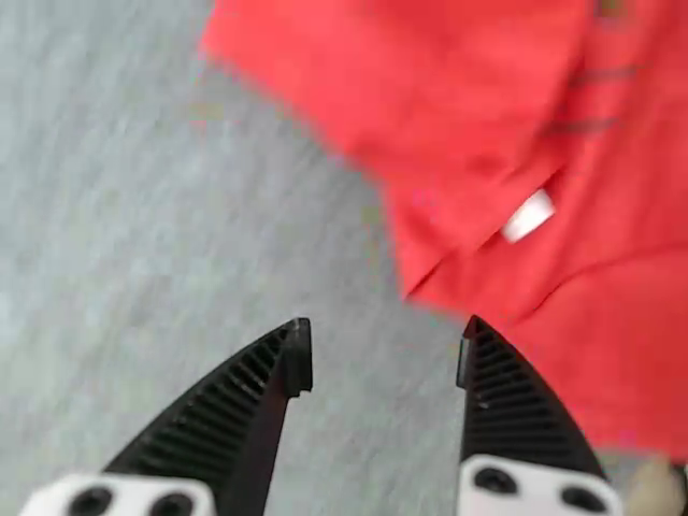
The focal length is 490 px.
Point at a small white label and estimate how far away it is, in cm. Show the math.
Position in the image: (528, 214)
Edges: (504, 237), (550, 198)
Apparent span = √((550 − 504)² + (237 − 198)²) = 60 px
Actual span ≈ 2.8 cm
Distance = focal length × actual span ÷ apparent span = 490 × 2.8 ÷ 60 = 22.9 cm
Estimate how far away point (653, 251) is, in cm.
22.8
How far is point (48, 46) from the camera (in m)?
0.233
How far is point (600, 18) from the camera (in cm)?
22.8
